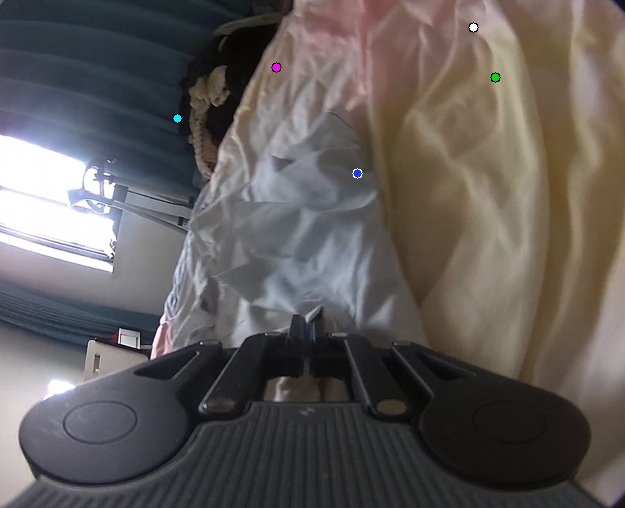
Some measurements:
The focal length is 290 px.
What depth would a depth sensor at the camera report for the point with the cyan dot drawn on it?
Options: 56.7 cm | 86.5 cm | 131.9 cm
131.9 cm
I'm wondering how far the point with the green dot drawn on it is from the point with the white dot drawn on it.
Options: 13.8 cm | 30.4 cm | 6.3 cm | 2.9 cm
6.3 cm
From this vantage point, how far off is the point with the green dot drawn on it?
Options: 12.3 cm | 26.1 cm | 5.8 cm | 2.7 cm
12.3 cm
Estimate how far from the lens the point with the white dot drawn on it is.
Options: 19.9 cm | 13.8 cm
13.8 cm
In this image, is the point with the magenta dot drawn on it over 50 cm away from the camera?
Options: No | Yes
No
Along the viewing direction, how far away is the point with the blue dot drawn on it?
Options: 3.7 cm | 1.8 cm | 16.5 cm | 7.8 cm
16.5 cm
